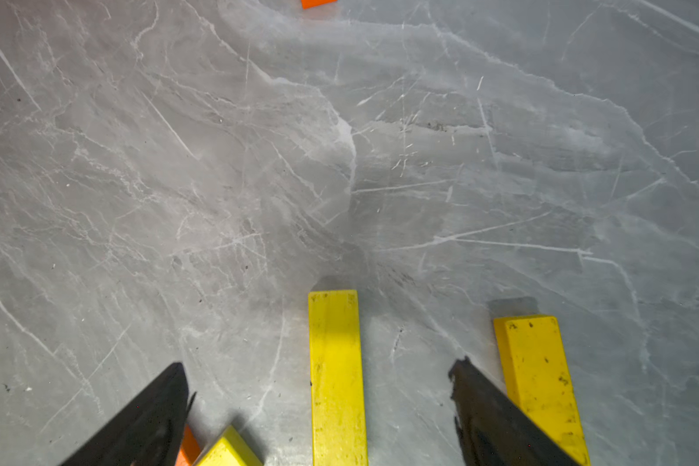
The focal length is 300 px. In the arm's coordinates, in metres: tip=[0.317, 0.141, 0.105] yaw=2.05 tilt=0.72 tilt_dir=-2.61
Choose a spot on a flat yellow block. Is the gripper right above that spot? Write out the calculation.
Flat yellow block: at (336, 382)
Where the gripper would land: (328, 342)
Gap right in the picture ≈ 0.005 m
Gap up in the picture ≈ -0.019 m
Picture right, in the arm's axes = (cos(yaw), sin(yaw)) = (cos(2.05), sin(2.05)) = (-0.461, 0.887)
Picture up, in the arm's axes = (-sin(yaw), cos(yaw)) = (-0.887, -0.461)
Move = gap right × picture right + gap up × picture up = 0.005 × (-0.461, 0.887) + (-0.019) × (-0.887, -0.461) = (0.015, 0.013) m
New position = tip + move = (0.317, 0.141) + (0.015, 0.013) = (0.332, 0.154) m
Length of the move = √(0.015² + 0.013²) = 0.01985 m
Lined up (within 0.02 m)? 0.01985 < 0.02, so yes
